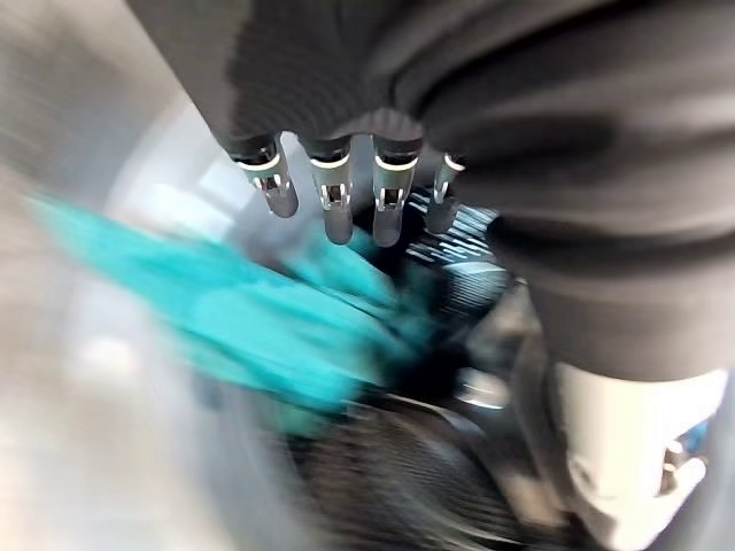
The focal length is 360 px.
Depth to the point at <411, 122>, please. Give it in centimeters. Digits only.
7.5
How much distance separates the camera from the point at <201, 49>, in centimeters? Digits only.
6.3
Which one is closer up, the point at <312, 31> or the point at <362, 129>?
point at <312, 31>
Which has the larger distance to the camera, the point at <628, 482> or the point at <262, 71>?
point at <628, 482>
Could you estimate how far the point at <572, 351> is from the camera, in centimeters? Digits only.
7.4
What's the straight distance from the point at <201, 49> over to the point at <312, 31>, in centimeters? Digits only.
2.2
